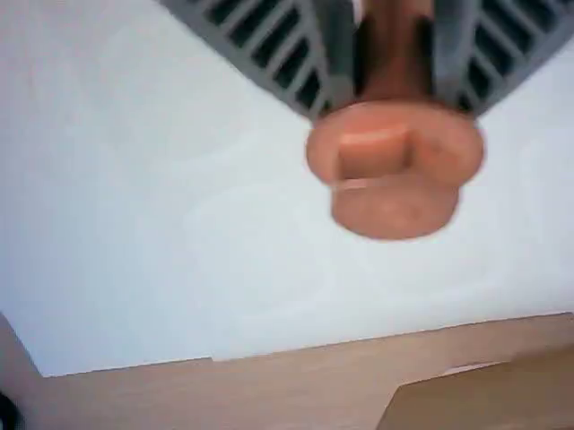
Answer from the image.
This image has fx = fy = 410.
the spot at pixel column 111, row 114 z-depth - 213 mm
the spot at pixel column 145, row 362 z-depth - 220 mm
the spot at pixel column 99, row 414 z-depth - 204 mm
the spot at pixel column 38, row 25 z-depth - 199 mm
